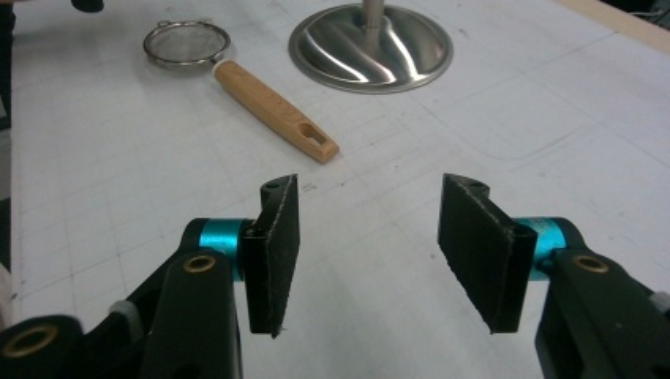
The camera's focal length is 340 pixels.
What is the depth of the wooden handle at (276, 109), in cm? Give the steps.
Real size ≈ 2.0 cm
Opposite edges: (266, 122), (284, 100)
Size in the image = sqrt((284 - 266)^2 + (122 - 100)^2) = 28 px
Distance from the camera = focal length * real size / size in the image = 340 * 2.0 / 28 = 24.3 cm
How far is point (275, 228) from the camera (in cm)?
7.9
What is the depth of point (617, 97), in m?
0.268
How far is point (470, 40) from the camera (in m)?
0.319
